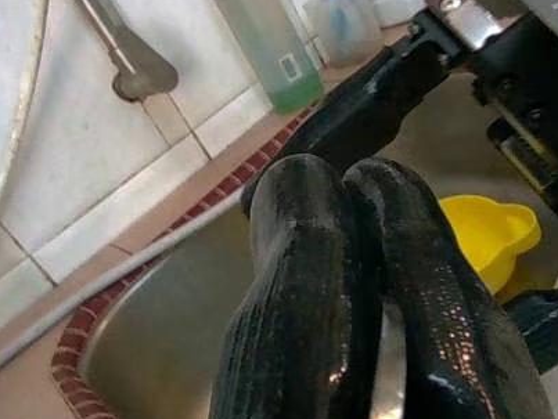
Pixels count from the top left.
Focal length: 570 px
**Who's closer to the camera, pixel (83, 322) or pixel (110, 10)?
a: pixel (83, 322) b: pixel (110, 10)**
a: pixel (83, 322)

**Who's farther from the camera here, pixel (270, 310) or pixel (78, 173)?
a: pixel (78, 173) b: pixel (270, 310)**
a: pixel (78, 173)

**How much distance separates the camera from pixel (247, 56)?
a: 577 millimeters b: 1021 millimeters**
a: 577 millimeters

**Pixel (381, 255) vs pixel (457, 60), which is nearer the lens?
a: pixel (457, 60) b: pixel (381, 255)**
b: pixel (381, 255)

